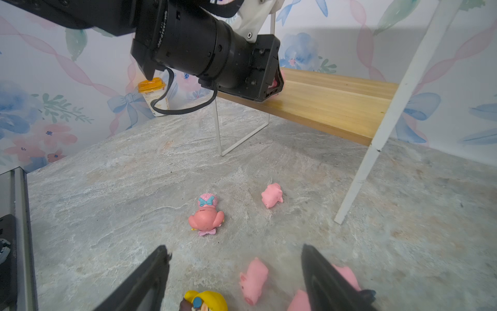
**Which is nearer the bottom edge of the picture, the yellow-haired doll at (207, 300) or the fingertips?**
the yellow-haired doll at (207, 300)

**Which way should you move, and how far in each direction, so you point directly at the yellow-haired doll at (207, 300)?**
left: 36 millimeters, down: 140 millimeters

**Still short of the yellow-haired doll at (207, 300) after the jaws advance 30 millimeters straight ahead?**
yep

